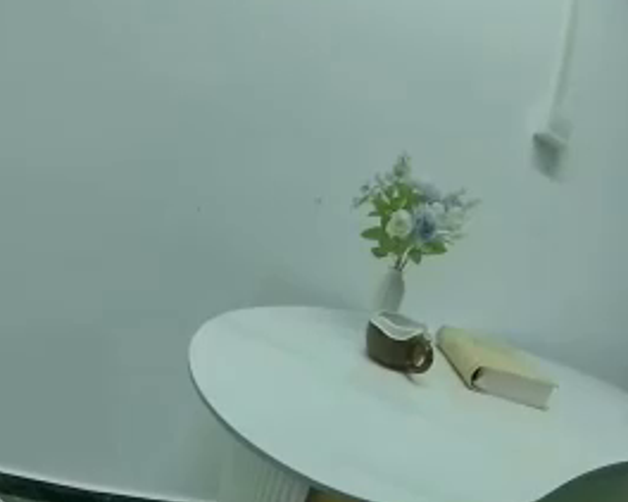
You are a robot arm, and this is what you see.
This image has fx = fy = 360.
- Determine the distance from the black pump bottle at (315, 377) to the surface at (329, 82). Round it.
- Not in view.
- Using depth, how far is the surface at (424, 229) from the small flower vase at (410, 246)? Round it.
- Approx. 4 centimeters.
